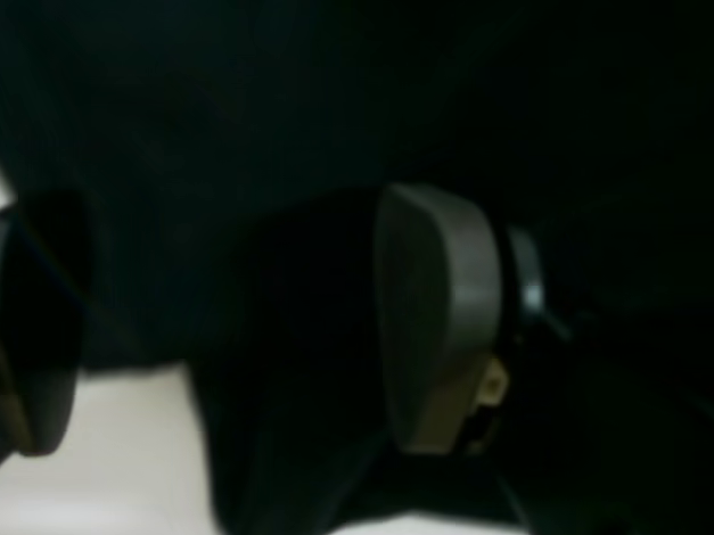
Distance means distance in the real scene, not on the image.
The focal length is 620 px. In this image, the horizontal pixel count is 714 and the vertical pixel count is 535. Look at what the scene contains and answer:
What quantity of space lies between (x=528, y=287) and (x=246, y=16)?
8.2cm

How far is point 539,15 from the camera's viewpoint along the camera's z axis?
139 mm

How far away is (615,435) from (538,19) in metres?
0.096

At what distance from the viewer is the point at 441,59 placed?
5.56 inches

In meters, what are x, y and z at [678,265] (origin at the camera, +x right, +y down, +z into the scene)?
(0.064, 0.000, 0.139)

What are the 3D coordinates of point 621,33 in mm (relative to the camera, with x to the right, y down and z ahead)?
(55, -50, 142)

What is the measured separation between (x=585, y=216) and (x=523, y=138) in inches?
0.83

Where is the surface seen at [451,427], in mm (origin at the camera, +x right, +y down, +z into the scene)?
(13, 22, 90)

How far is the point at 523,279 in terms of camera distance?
0.082 m

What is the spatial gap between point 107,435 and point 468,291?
12.3 cm

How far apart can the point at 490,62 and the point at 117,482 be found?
14.5 centimetres

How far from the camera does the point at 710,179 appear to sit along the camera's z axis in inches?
5.34

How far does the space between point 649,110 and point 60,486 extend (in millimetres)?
180

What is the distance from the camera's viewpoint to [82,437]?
165mm

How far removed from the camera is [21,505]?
0.175 meters

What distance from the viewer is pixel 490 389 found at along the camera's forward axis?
0.087 m

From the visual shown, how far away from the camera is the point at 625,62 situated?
14.3 centimetres

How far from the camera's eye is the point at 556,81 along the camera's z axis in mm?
145

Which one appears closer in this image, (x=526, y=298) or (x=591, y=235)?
(x=526, y=298)
